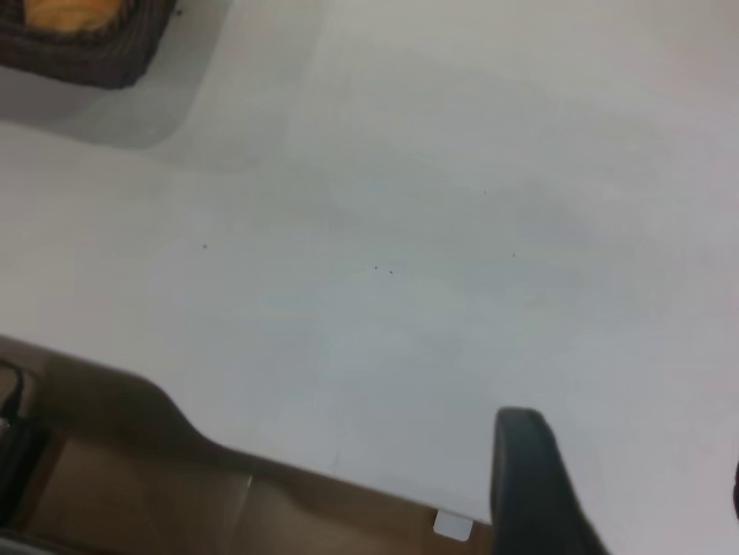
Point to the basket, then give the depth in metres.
(80, 59), 0.381 m

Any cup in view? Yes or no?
no

